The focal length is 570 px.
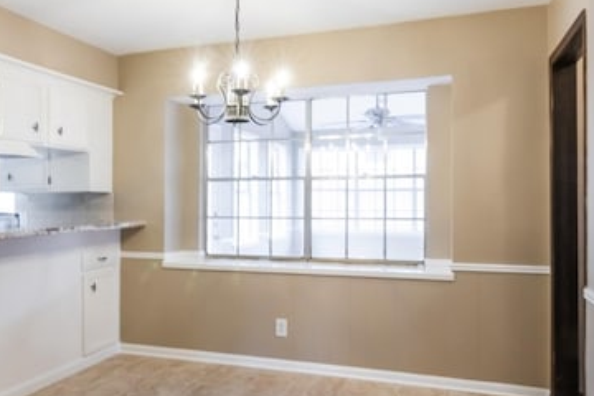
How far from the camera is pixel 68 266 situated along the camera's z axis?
164 inches

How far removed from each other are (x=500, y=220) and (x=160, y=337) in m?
2.77

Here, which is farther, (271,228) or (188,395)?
(271,228)

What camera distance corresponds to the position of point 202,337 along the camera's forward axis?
4.69 m

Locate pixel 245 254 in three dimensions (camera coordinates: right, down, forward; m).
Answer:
(-0.47, 0.49, 5.01)

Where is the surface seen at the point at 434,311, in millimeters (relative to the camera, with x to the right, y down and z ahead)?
(929, 780, 4226)

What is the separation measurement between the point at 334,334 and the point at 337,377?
30cm

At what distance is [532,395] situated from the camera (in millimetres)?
4067

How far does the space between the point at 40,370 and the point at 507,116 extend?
3633 mm

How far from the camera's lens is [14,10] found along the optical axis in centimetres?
360

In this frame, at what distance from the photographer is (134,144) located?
4814 millimetres

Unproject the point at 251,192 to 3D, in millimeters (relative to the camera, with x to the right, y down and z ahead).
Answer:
(-407, -52, 5001)

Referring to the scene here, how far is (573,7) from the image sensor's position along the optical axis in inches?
127

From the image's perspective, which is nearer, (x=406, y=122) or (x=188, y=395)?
(x=188, y=395)

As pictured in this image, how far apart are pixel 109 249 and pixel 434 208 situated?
8.59ft

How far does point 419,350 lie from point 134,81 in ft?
10.2

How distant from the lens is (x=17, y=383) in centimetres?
362

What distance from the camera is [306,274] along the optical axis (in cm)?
445

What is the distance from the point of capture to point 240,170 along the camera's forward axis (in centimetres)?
500

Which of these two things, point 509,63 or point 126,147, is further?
point 126,147

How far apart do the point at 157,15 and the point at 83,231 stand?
175 cm
